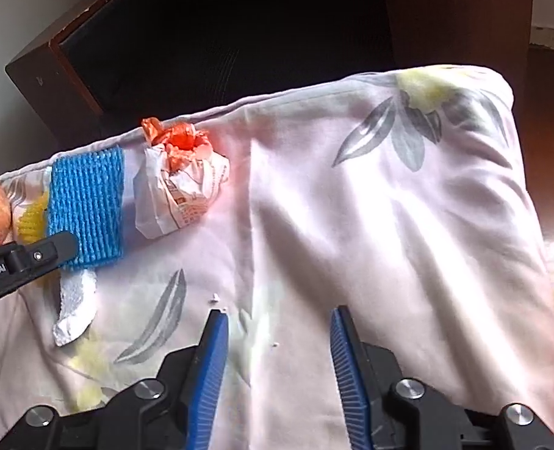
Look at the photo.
| 3D dist the spot at pixel (94, 314) to the spot at pixel (426, 39) (centimeters) | 44 |
| estimated depth of the spot at pixel (180, 102) (centimeters) | 57 |
| range to the spot at pixel (181, 148) (centimeters) | 22 |
| farther item, the spot at pixel (335, 154) vs the spot at pixel (480, 212) | spot at pixel (335, 154) |
| the spot at pixel (426, 39) observed depth (centimeters) | 39 |
| camera-to-spot at pixel (94, 314) distance (centimeters) | 21 |
| dist the spot at pixel (47, 390) to the spot at pixel (181, 148) (centimeters) | 18 |
| measured depth of the spot at pixel (47, 390) (centimeters) | 19 |
